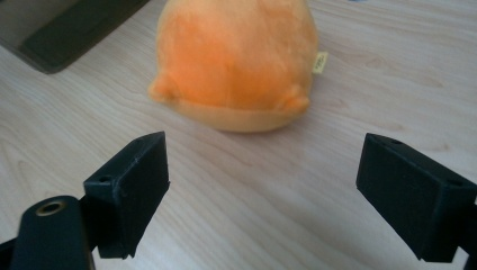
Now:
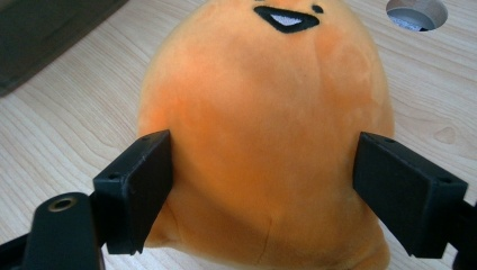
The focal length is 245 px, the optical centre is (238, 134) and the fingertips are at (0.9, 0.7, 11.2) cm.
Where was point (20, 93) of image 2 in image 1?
[71, 68]
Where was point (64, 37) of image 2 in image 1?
[101, 30]
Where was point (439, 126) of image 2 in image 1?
[370, 58]
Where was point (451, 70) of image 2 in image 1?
[381, 23]
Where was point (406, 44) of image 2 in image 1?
[349, 10]
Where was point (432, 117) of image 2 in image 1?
[365, 53]
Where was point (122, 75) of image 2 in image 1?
[143, 50]
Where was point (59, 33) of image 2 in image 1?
[97, 27]
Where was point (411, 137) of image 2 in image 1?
[349, 67]
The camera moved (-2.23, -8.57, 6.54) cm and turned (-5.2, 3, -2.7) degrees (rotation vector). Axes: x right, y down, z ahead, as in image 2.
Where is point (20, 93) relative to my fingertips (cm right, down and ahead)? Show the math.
Same point in image 1: (71, 68)
Lens distortion: small
With the camera's turn undone = (71, 68) rotated by (5.2, -3, 2.7) degrees = (50, 32)
Parallax in y = 32 - 93 = -61 px
Pixels from centre = 32 - 134 = -102 px
Depth = (focal length × move down - pixels from centre × move ahead) / parallax = (245 × (-8.57) - (-102) × 6.54) / (-61) = (-2099.65 - (-667.08)) / (-61) = -1432.57 / (-61) = 23.5 cm
Right of the camera = (x - centre x) × depth / focal length = (20 - 238) × 23.5 / 245 = -20.9 cm
Down from the camera = (y - centre y) × depth / focal length = (93 - 134) × 23.5 / 245 = -3.9 cm
Offset = (right, down, depth) - fingertips = (-20.9, -3.9, 23.5) - (0.9, 0.7, 11.2) = (-21.8, -4.6, 12.3) cm
Between the fingers? no
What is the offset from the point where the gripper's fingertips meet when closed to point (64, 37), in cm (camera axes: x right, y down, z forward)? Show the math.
Same point in image 1: (101, 30)
Lens distortion: small
With the camera's turn undone = (101, 30) rotated by (5.2, -3, 2.7) degrees = (83, -9)
Parallax in y = -9 - 37 = -46 px
Pixels from centre = -9 - 134 = -143 px
Depth = (focal length × move down - pixels from centre × move ahead) / parallax = (245 × (-8.57) - (-143) × 6.54) / (-46) = (-2099.65 - (-935.22)) / (-46) = -1164.43 / (-46) = 25.3 cm
Right of the camera ≈ -18.1 cm
Down from the camera ≈ -10.1 cm
Offset = (right, down, depth) - fingertips = (-18.1, -10.1, 25.3) - (0.9, 0.7, 11.2) = (-19.0, -10.8, 14.1) cm
Between the fingers? no
